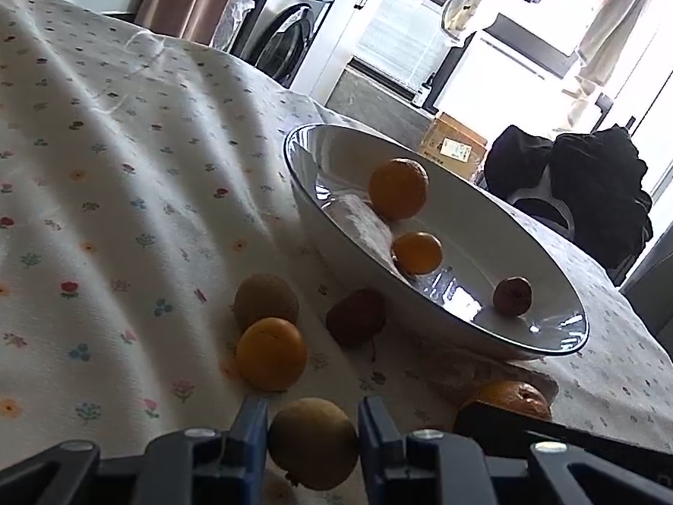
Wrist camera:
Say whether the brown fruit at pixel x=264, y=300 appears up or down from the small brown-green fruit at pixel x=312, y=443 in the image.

up

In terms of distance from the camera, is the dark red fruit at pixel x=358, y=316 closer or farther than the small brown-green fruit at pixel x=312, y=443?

farther

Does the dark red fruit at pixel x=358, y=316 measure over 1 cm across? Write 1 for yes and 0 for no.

1

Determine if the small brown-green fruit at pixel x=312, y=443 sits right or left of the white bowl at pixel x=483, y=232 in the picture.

left

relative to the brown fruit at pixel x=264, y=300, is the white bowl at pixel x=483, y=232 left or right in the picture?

right

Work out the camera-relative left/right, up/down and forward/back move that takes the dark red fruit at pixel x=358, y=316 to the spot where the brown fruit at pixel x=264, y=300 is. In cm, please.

left: 3.7 / up: 0.7 / back: 2.2

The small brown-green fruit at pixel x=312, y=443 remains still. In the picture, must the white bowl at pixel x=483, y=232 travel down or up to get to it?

down

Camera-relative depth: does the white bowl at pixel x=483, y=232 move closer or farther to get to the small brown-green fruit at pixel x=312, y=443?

closer

